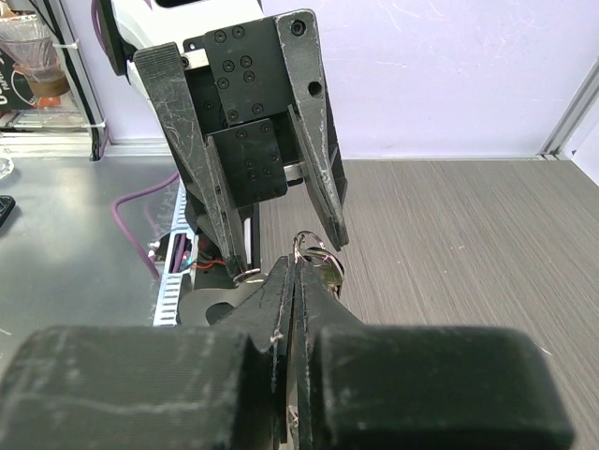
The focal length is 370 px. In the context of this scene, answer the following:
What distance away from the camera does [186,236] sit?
58.8 centimetres

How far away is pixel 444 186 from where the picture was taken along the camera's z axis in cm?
72.0

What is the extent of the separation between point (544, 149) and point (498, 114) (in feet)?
0.597

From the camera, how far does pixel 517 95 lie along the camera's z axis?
0.769m

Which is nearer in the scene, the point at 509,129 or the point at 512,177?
the point at 512,177

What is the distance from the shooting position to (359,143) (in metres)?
0.820

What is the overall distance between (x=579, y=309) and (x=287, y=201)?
483mm

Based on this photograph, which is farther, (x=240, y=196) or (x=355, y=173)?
(x=355, y=173)

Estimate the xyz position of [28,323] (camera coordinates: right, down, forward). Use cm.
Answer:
(-34.9, 12.7, 46.4)

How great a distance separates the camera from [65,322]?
469 mm

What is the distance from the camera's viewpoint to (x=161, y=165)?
0.712 m

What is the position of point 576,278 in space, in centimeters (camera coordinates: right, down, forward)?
(43.5, 8.6, 57.4)

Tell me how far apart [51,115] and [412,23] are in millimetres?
777

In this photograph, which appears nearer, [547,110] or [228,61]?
[228,61]

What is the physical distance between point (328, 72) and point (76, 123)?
0.552 metres

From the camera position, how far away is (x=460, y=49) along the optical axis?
0.690m

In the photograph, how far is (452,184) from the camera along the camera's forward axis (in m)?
0.726
